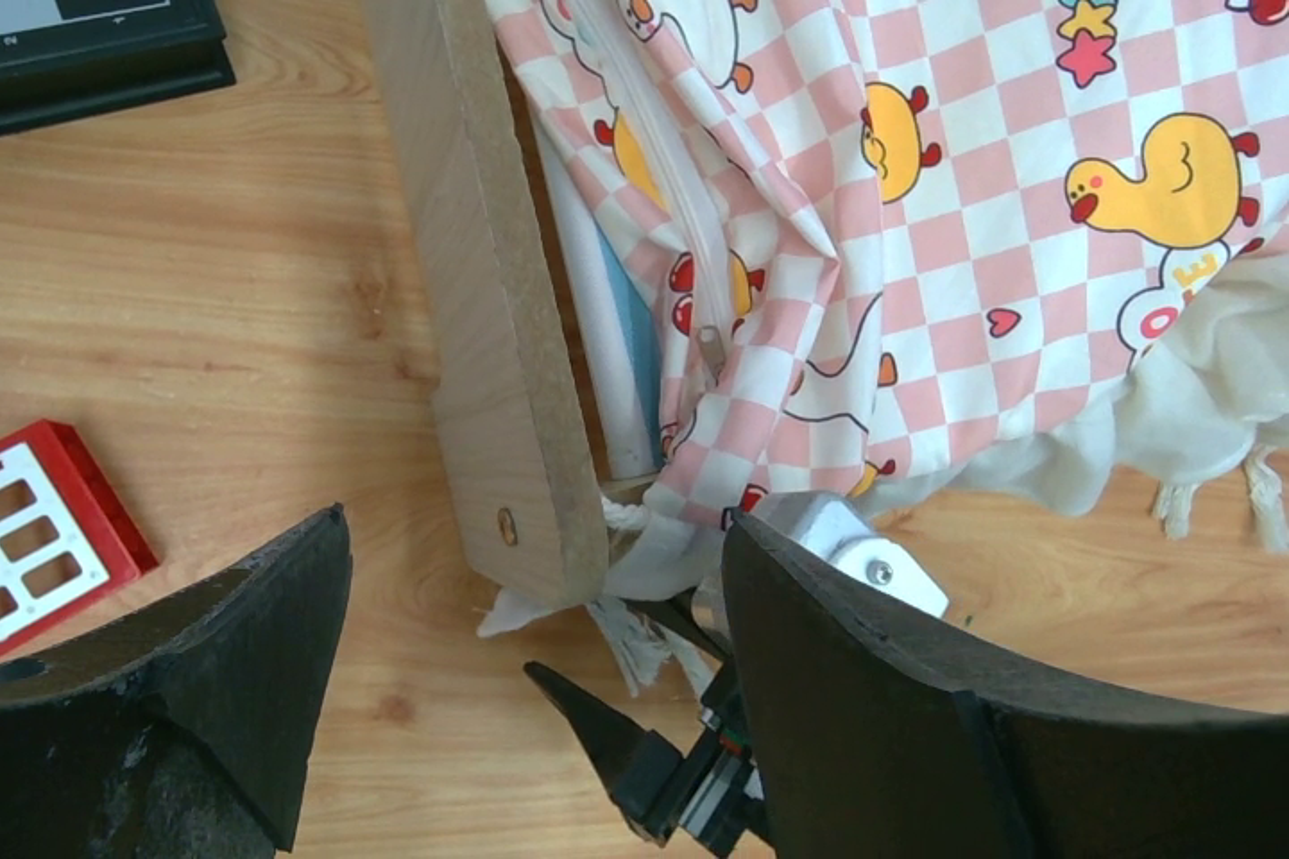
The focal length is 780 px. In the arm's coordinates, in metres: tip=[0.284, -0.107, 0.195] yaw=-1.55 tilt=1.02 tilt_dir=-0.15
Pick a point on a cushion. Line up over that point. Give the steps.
Cushion: at (917, 215)
Where the gripper would land: (421, 524)
Offset right in the image ≈ 0.136 m
Offset up in the image ≈ 0.098 m
Image right, in the arm's axes = (cos(yaw), sin(yaw)) = (cos(-1.55), sin(-1.55)) = (0.021, -1.000)
Image up, in the arm's axes = (-sin(yaw), cos(yaw)) = (1.000, 0.021)
Move = offset right × image right + offset up × image up = 0.136 × (0.021, -1.000) + 0.098 × (1.000, 0.021) = (0.101, -0.134) m
Goal = tip + move = (0.284, -0.107) + (0.101, -0.134) = (0.385, -0.241) m
Length of the move = √(0.101² + (-0.134)²) = 0.168 m
Lined up to begin with (within 0.02 m)? 0.168 ≥ 0.02, so no
